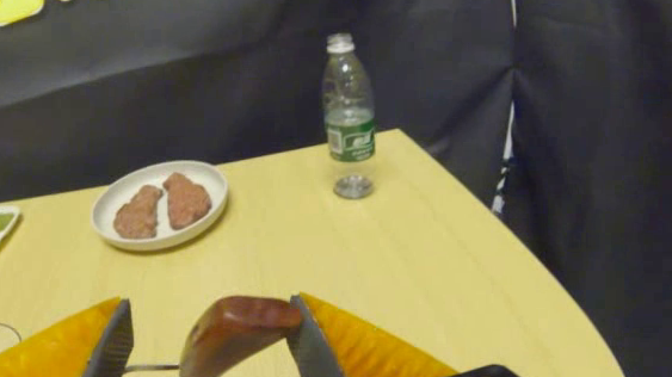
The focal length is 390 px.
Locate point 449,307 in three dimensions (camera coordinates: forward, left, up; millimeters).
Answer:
(341, -116, -126)

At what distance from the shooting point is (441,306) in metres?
0.343

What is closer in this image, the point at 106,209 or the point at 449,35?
the point at 106,209

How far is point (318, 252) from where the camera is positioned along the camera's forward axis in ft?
1.377

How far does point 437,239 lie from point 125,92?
57.0cm

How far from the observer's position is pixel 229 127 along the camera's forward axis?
2.249ft

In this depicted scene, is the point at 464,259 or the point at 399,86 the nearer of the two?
the point at 464,259

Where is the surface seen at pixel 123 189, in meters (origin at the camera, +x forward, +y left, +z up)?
(0.520, 0.321, -0.006)

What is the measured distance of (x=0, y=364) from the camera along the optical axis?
0.215 feet

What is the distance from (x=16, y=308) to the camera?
1.030ft

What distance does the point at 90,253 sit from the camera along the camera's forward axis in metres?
0.414

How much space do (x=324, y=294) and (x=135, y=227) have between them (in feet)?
0.875

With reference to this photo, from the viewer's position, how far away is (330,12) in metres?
0.639

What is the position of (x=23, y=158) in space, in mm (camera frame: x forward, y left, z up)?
(556, 596, 57)

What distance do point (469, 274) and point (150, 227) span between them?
0.387 m

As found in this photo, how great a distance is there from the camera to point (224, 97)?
2.140 feet

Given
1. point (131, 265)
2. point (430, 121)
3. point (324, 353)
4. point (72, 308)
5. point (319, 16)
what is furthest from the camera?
point (430, 121)

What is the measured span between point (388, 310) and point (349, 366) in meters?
0.256

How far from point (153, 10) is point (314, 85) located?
33.6 centimetres

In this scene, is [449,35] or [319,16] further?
[449,35]

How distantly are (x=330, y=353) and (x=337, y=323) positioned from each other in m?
0.019

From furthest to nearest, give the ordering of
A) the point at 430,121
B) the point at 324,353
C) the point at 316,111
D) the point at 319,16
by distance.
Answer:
the point at 430,121
the point at 316,111
the point at 319,16
the point at 324,353

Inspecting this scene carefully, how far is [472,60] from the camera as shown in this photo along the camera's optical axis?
0.782 m
